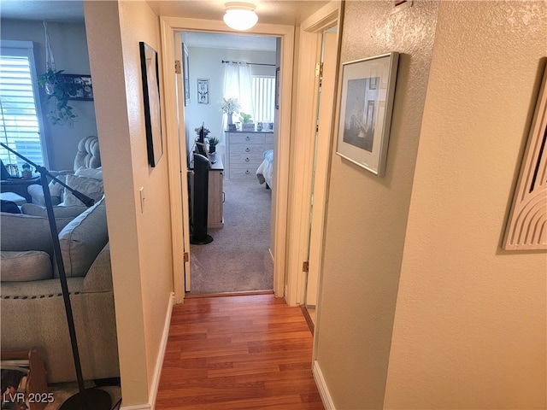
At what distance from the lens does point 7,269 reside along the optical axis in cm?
171

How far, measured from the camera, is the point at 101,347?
1835 mm

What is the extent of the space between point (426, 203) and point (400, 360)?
57 centimetres

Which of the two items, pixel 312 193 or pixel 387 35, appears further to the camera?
pixel 312 193

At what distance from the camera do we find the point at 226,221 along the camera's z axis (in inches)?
175

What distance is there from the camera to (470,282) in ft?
3.92

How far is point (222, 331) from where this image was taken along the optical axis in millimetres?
2445

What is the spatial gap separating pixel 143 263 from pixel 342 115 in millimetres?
1105

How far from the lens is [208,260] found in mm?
3410

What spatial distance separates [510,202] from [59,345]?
206cm

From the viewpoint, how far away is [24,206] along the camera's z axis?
2141 mm

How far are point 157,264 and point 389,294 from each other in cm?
136

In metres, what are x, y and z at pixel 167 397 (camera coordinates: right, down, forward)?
(-0.56, 1.03, 1.90)

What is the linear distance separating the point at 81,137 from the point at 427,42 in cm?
451

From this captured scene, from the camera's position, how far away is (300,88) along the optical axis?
7.59 feet

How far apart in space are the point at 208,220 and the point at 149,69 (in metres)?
2.59

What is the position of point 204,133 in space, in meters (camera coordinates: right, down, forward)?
(-0.94, -0.97, 4.84)

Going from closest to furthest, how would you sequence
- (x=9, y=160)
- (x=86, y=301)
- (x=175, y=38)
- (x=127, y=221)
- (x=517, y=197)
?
(x=517, y=197)
(x=127, y=221)
(x=86, y=301)
(x=175, y=38)
(x=9, y=160)

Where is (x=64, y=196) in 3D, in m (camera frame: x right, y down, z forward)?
(-1.83, -0.08, 3.11)

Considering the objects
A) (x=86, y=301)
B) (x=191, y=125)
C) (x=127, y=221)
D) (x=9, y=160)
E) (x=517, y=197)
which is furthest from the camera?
(x=191, y=125)

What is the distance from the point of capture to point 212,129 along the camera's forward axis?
684 centimetres

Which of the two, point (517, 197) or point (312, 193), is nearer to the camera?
point (517, 197)
